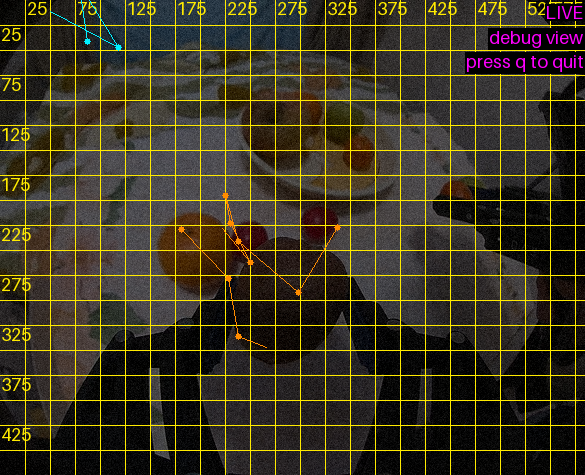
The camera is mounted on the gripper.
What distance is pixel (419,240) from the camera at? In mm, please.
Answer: about 225 mm
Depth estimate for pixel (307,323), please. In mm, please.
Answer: about 87 mm
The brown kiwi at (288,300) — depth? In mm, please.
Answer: about 87 mm
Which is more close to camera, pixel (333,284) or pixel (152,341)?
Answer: pixel (152,341)
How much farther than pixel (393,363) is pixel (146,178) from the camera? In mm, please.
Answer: about 160 mm
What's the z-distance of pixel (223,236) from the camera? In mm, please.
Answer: about 157 mm
